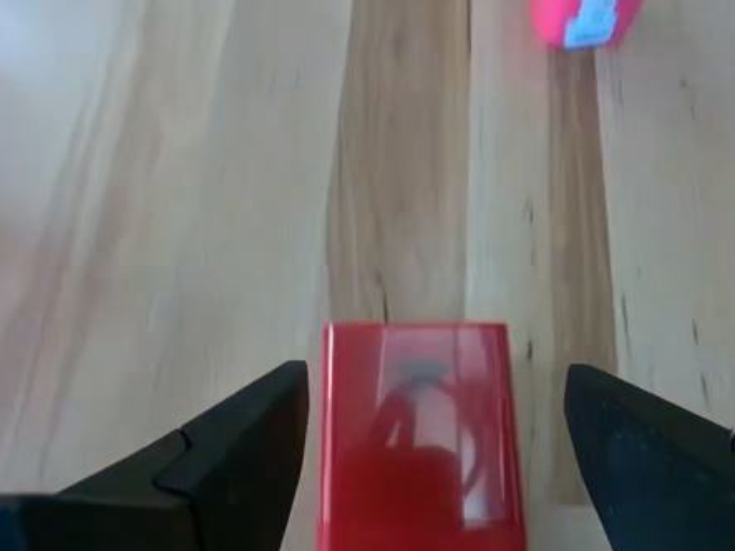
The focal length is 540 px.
### the move, not forward, that aims the claw at the red timer at (423, 448)? (Unit: centimeters) Tell me briefly.
0.2 centimetres to the left and 1.6 centimetres down, then it's aligned.

### What is the distance between the camera and the red timer at (423, 448)? (Unit: centimeters) Tell me briefly.
11.9 centimetres from the camera.

